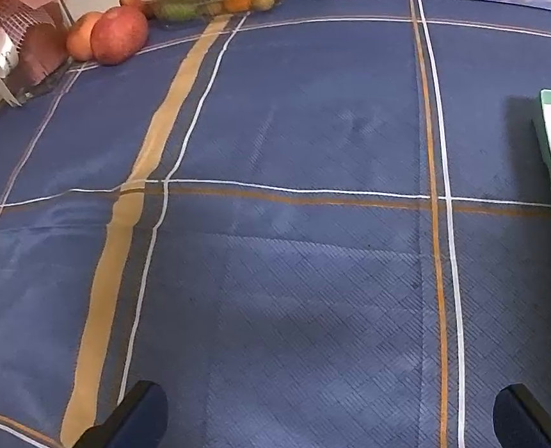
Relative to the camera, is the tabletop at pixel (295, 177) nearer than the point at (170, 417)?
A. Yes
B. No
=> B
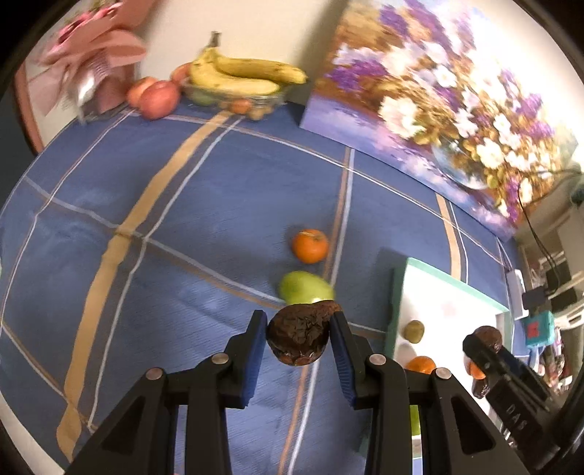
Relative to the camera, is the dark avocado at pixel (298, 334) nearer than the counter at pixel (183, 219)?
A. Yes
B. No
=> A
